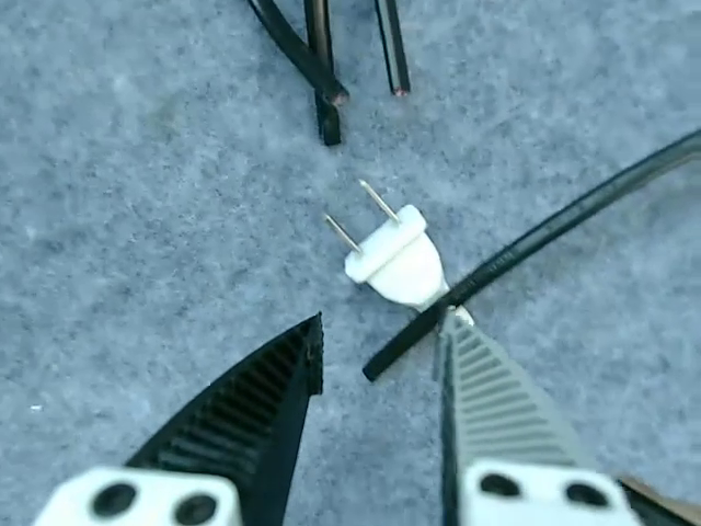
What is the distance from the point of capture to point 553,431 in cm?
8.7

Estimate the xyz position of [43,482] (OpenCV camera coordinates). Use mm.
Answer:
(-110, 78, 176)

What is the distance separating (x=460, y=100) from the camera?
12.2 cm

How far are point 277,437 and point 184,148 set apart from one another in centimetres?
7.9

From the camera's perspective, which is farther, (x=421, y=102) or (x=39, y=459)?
(x=39, y=459)

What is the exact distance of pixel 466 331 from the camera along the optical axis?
11.8 centimetres

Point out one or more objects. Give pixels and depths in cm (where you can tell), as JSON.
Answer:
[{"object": "grey carpet", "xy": [131, 219], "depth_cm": 13.9}, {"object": "black cable", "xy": [527, 240]}]

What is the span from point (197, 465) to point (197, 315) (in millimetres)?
71

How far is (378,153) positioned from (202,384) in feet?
0.296

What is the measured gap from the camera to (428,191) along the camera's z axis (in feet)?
0.426

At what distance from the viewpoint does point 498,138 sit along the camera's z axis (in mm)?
124

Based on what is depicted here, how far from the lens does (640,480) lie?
15.7 centimetres

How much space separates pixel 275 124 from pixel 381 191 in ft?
0.106

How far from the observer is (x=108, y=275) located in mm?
145

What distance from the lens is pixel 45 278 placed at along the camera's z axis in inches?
5.79

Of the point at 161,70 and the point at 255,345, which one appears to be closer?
the point at 161,70

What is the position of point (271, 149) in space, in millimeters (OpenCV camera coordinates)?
(-21, -30, 129)
